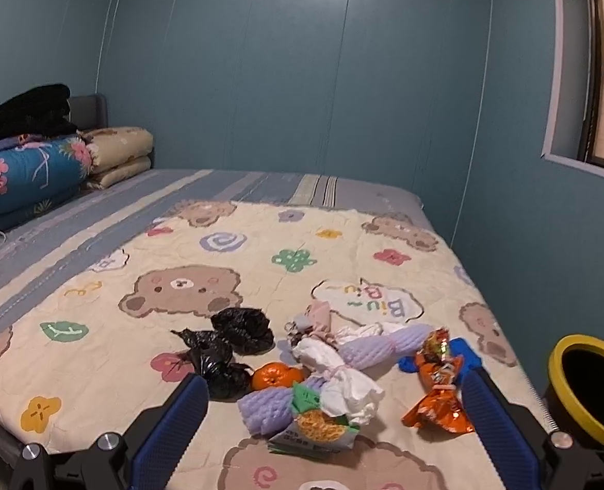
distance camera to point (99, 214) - 1.11 metres
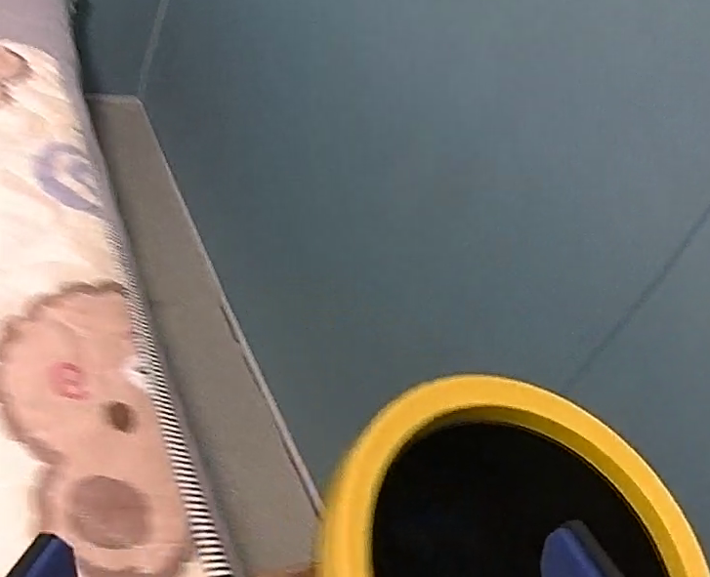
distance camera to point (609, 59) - 0.47 metres
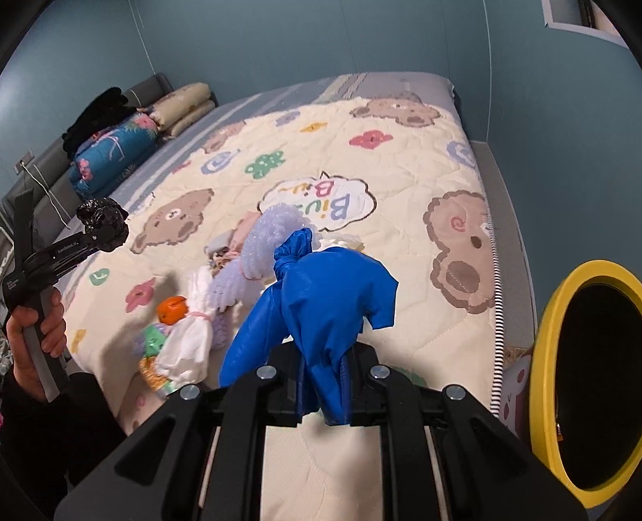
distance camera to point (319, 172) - 0.42 metres
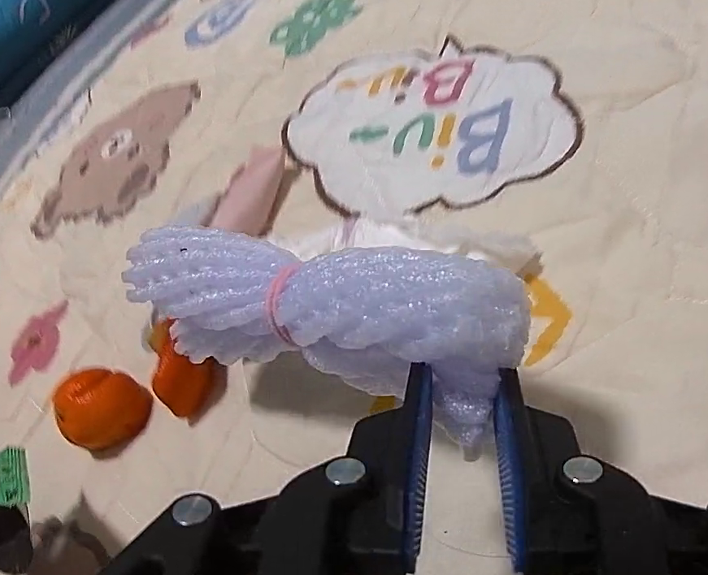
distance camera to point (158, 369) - 0.22 metres
